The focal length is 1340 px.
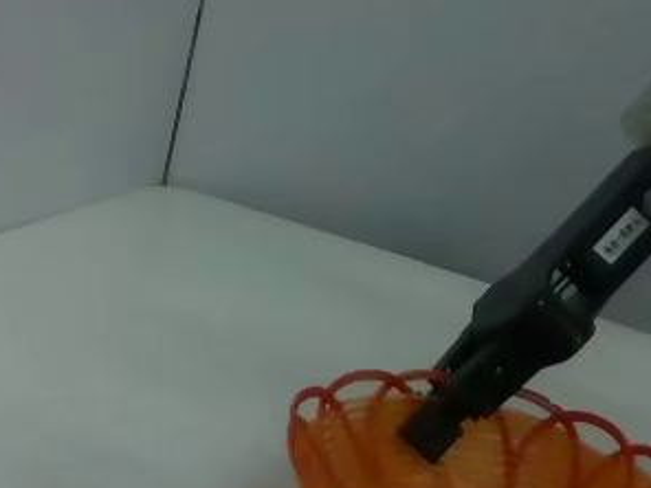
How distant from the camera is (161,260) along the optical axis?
28.72 inches

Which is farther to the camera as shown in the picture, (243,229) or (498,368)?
(243,229)

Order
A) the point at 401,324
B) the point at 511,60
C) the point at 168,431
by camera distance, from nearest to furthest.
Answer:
1. the point at 168,431
2. the point at 401,324
3. the point at 511,60

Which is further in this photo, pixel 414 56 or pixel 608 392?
pixel 414 56

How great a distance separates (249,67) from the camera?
862 millimetres

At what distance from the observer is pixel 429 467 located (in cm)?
46.2

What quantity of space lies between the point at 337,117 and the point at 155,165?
122 mm

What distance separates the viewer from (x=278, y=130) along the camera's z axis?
0.866 metres

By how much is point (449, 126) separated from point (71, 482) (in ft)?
1.430

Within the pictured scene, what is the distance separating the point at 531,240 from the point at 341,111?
14.1 cm

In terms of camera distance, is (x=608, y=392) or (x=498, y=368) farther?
(x=608, y=392)

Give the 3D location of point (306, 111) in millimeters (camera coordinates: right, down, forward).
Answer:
(-12, -85, 859)

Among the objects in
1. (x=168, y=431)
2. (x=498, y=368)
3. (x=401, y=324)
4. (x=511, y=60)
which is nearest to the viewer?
(x=498, y=368)

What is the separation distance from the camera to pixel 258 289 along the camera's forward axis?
0.722 m

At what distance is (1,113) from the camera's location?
670 mm

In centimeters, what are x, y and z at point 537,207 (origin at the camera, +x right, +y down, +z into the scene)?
(12.7, -2.1, 83.1)

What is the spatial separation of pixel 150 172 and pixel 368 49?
0.159 m

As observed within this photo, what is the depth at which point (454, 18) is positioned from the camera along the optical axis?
0.820m

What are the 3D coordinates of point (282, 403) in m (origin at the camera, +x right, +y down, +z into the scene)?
(-0.018, 0.069, 0.578)

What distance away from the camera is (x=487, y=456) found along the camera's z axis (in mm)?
481

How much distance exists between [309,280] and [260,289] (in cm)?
4.6

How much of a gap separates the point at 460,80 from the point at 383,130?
56 millimetres

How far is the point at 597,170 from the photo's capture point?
2.677ft
